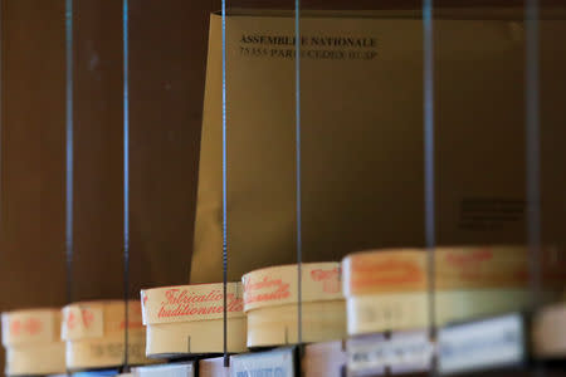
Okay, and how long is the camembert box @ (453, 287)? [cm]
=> 11.2 cm
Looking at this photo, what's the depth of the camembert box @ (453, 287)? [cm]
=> 89.7 cm
